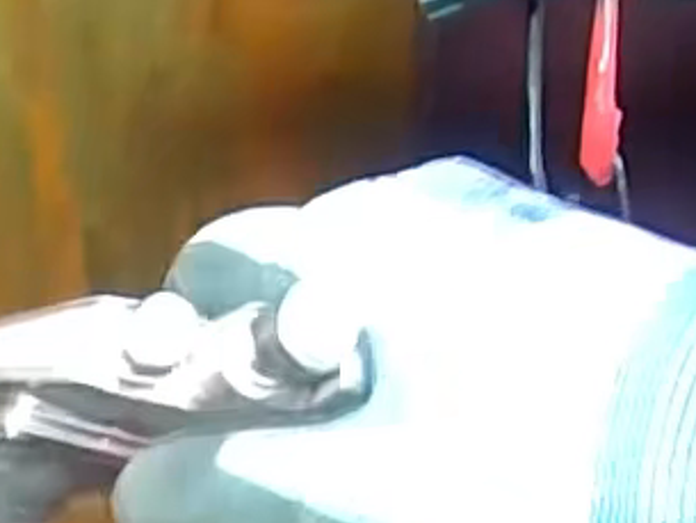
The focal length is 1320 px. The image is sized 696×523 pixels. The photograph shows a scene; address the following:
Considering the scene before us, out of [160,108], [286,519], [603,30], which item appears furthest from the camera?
[160,108]

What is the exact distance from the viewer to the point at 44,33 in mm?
1265

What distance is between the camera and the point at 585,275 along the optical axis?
233mm

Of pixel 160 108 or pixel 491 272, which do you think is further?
pixel 160 108

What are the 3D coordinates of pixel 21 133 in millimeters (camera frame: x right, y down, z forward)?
(-318, -124, 1286)

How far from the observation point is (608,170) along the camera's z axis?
1.886ft

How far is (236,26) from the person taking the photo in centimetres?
136.8

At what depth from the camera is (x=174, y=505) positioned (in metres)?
0.250

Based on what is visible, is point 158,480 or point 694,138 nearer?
point 158,480

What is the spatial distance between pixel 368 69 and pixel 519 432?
122.9cm

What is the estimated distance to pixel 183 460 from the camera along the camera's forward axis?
251mm

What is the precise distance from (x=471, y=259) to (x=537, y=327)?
17 millimetres

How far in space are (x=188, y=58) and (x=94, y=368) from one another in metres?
1.150

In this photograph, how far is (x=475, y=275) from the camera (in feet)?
0.769

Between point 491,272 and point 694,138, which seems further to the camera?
point 694,138

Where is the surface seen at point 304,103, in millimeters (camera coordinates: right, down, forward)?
(-47, -171, 1431)

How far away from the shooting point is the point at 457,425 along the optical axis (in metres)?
0.228

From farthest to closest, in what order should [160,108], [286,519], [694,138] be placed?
1. [160,108]
2. [694,138]
3. [286,519]

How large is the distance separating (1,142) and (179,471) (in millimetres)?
1080

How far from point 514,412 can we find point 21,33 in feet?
3.632

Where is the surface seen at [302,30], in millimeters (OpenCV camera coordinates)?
(-48, -244, 1397)

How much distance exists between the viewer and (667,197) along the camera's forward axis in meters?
1.005

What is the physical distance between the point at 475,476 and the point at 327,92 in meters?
1.227
